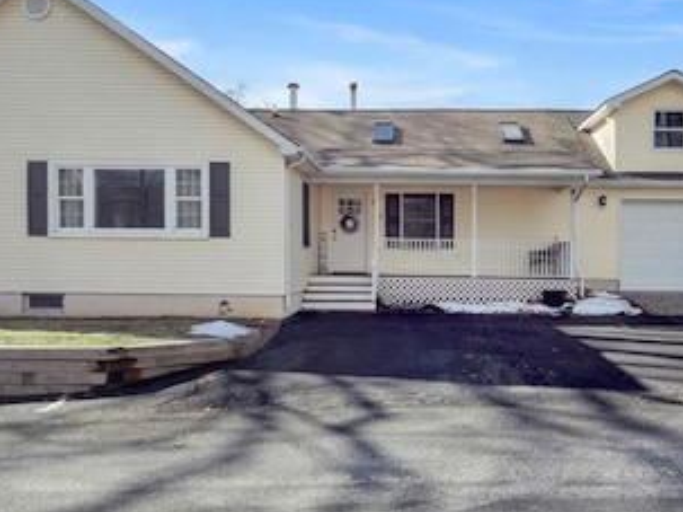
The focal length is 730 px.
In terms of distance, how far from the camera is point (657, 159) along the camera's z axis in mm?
15831

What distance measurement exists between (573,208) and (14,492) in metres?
12.3

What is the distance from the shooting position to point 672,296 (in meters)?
15.1

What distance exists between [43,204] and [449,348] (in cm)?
730

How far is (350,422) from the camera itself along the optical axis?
692cm

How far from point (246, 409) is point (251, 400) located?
313 mm

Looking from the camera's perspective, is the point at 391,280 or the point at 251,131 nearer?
the point at 251,131

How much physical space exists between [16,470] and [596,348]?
7.29 meters

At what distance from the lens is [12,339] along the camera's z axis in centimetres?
1011

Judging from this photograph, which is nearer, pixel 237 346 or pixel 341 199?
pixel 237 346

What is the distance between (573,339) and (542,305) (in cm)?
351

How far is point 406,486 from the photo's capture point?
517 centimetres

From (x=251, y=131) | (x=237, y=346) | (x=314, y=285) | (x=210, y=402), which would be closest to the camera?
(x=210, y=402)

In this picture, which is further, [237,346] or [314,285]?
[314,285]

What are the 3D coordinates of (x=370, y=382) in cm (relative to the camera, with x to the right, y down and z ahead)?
(37, 141, 846)

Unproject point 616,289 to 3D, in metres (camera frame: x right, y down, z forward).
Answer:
(6.16, 0.73, 15.82)

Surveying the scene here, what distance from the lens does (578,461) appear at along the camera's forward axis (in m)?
5.53

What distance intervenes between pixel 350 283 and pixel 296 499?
33.3 ft

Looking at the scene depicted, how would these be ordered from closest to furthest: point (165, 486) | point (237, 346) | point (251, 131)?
point (165, 486) < point (237, 346) < point (251, 131)

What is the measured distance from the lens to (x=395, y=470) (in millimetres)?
5529

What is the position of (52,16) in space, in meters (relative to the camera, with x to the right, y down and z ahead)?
(-4.84, -4.08, 12.46)

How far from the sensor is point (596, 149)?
1720cm

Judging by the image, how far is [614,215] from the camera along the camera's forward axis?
623 inches
